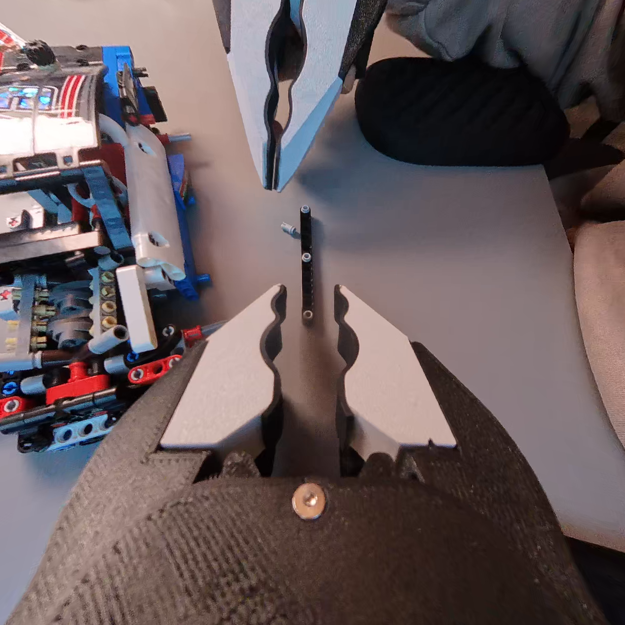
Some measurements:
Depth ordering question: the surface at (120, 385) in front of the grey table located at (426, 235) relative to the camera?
yes

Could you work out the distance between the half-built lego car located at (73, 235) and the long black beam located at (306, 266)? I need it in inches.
4.5in

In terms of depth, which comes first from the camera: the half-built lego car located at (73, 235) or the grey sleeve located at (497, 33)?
the half-built lego car

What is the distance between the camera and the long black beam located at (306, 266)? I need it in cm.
17.6cm

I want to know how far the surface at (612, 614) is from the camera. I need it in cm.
10.7cm

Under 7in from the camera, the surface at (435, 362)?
yes

